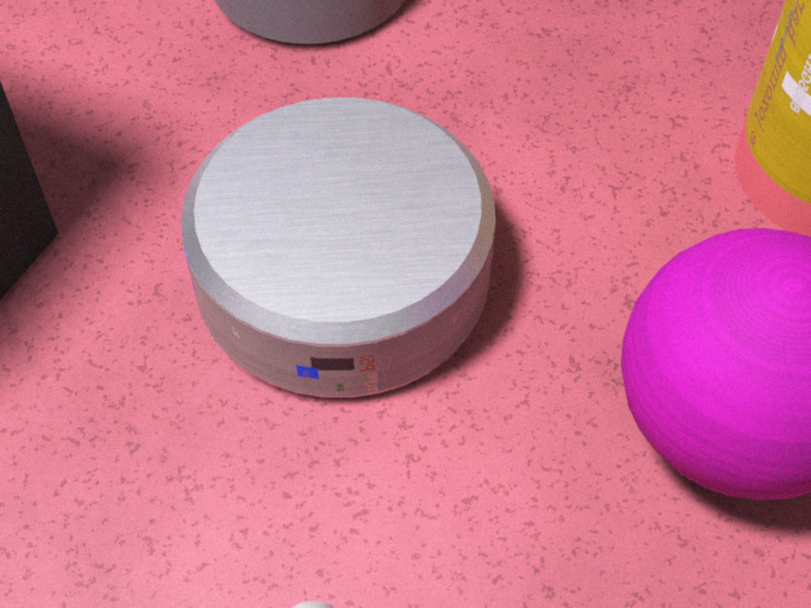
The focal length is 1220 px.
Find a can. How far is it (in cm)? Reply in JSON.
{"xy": [340, 245], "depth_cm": 31.8}
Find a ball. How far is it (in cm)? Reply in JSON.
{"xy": [727, 363], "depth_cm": 27.1}
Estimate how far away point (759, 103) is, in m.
0.354
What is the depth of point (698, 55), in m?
0.408
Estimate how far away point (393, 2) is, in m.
0.409
